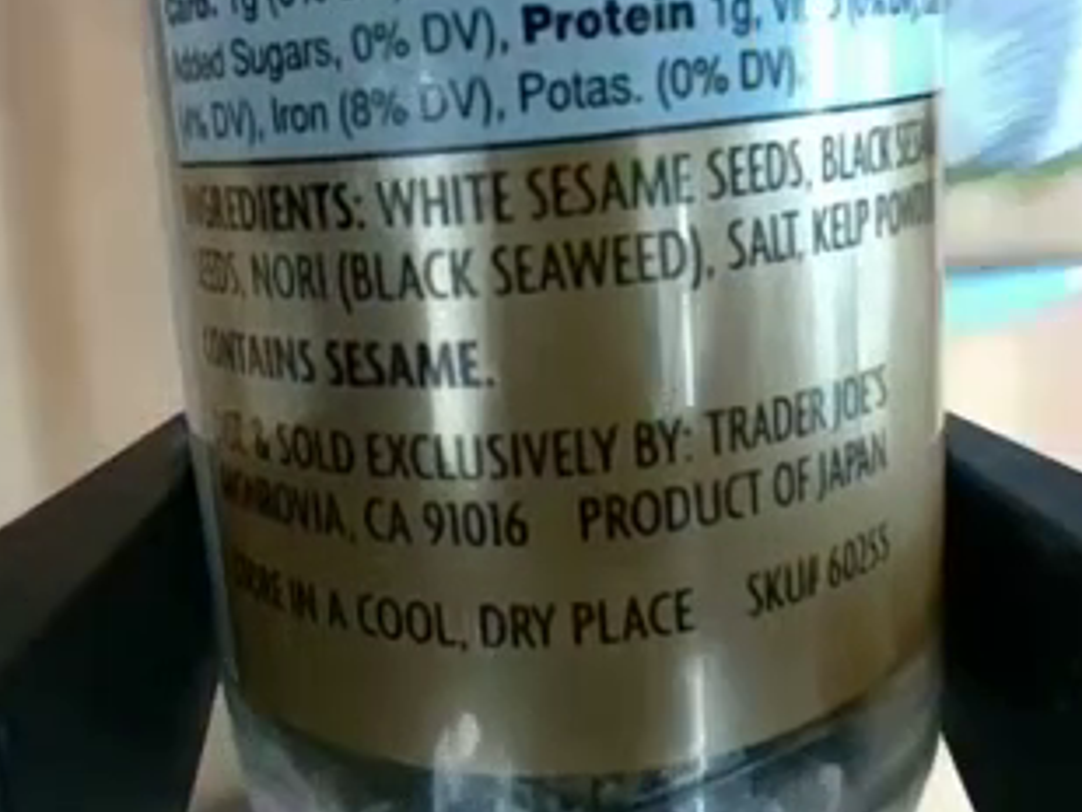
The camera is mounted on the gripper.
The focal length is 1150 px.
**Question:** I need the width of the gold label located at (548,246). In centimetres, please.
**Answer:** 5.2 cm

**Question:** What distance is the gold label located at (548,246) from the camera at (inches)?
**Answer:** 2.6 in

